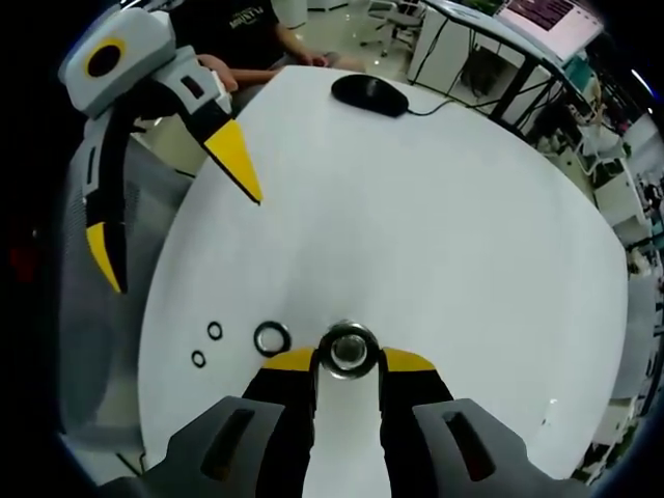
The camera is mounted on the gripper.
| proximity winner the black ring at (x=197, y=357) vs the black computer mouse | the black ring |
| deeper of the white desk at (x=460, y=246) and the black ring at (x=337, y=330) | the white desk |
